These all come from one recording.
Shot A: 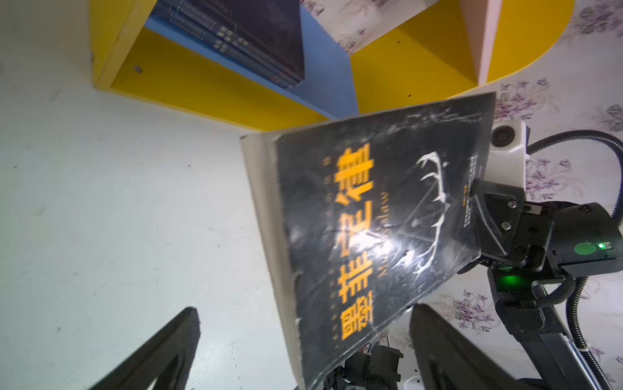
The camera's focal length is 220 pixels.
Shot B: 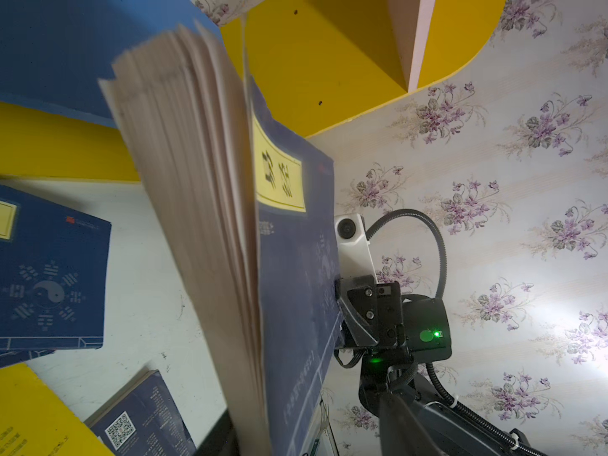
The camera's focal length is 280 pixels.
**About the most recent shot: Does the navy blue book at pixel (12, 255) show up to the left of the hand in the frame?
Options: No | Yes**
Yes

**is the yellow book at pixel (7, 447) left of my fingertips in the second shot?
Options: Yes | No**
Yes

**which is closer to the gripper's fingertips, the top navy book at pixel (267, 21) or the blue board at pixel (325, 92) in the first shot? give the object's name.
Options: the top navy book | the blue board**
the top navy book

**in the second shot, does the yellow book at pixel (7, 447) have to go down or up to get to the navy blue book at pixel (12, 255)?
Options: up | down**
up

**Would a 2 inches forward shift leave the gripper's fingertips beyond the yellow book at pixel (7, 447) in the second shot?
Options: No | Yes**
No

